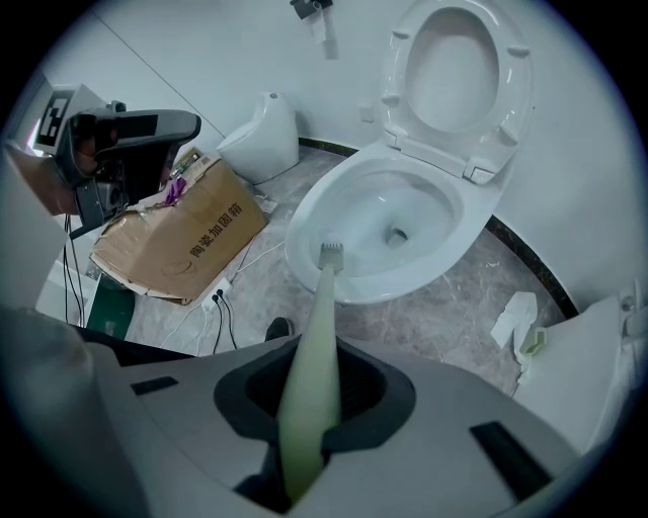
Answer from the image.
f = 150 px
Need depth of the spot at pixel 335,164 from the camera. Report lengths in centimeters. 106.0 centimeters.
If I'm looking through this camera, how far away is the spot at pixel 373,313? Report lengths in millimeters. 545 millimeters.
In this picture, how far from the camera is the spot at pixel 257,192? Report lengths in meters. 1.152 meters.
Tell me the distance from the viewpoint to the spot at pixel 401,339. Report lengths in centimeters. 47.9 centimeters.
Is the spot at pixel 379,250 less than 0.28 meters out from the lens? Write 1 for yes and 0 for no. 0
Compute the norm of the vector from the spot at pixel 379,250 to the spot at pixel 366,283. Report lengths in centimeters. 31.5 centimeters.
